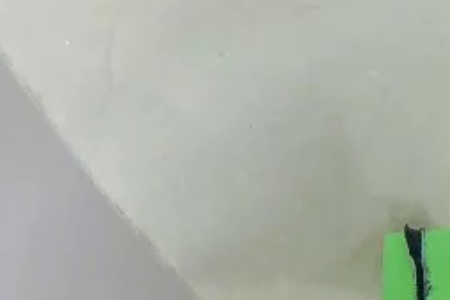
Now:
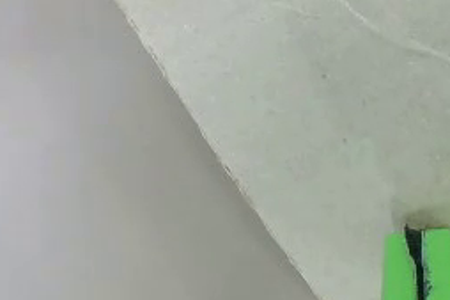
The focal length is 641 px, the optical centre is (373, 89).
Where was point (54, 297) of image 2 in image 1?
[89, 258]
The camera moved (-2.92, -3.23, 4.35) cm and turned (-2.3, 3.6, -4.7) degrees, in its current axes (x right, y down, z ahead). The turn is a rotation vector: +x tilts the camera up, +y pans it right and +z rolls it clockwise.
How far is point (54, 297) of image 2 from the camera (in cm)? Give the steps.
Same point in image 1: (89, 258)
Lens distortion: too large to triangulate
Depth by eye ~ 26.0 cm
